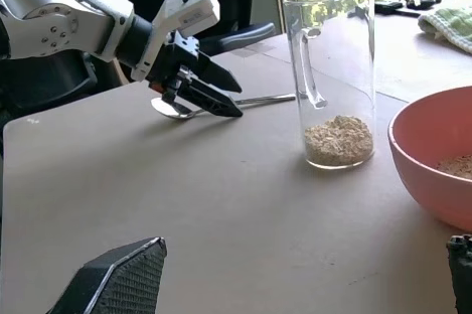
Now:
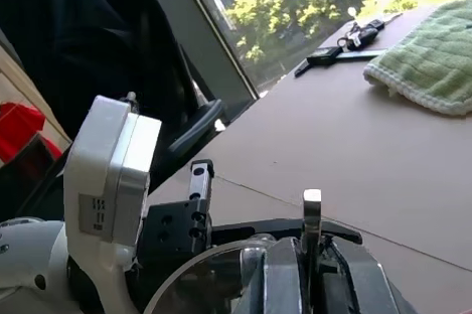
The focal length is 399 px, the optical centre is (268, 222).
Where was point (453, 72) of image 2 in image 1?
out of view
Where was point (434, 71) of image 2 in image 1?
out of view
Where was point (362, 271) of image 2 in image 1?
on the gripper
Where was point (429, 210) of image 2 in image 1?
hidden
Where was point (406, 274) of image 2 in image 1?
hidden
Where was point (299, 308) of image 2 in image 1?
on the gripper
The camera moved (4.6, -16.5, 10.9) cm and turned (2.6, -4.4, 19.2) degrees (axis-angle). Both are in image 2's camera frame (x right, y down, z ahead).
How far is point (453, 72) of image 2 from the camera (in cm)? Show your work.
Match in image 1: out of view, so can't triangulate
Estimated depth ~ 38.7 cm
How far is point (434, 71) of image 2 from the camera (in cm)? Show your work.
Match in image 1: out of view, so can't triangulate
Estimated depth ~ 40.2 cm
